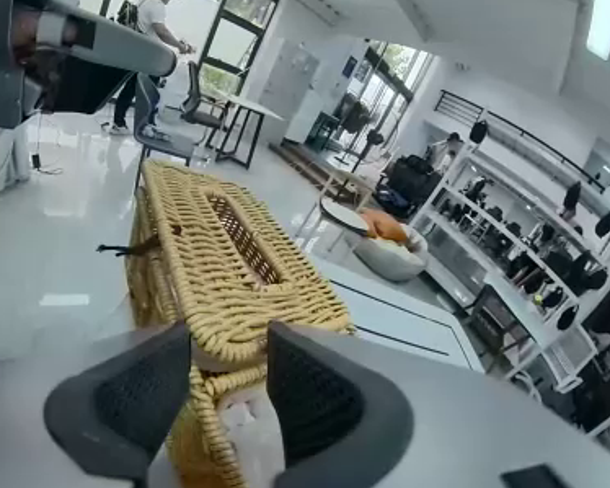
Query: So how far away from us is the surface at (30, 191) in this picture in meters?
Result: 0.96m
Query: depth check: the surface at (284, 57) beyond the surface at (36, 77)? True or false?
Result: True
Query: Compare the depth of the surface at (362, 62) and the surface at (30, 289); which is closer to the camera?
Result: The surface at (30, 289)
